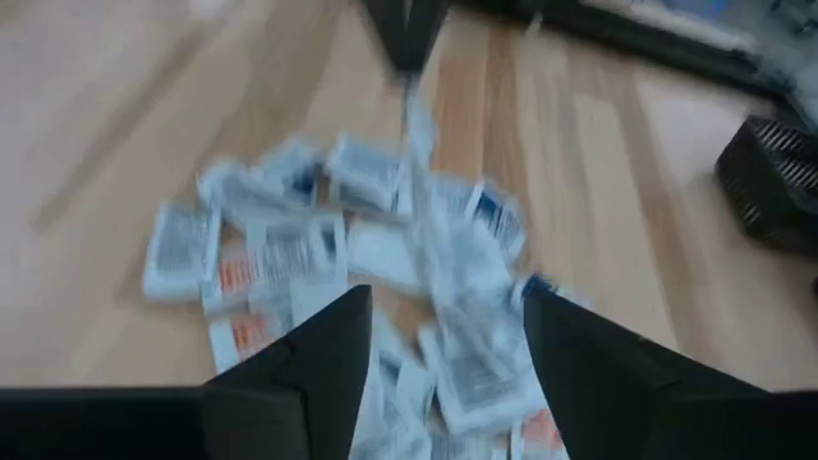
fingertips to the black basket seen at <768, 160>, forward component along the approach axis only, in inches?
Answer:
8.6 in along the approach axis.
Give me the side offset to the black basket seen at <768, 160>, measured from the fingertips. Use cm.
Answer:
Approximately 26.3 cm right.
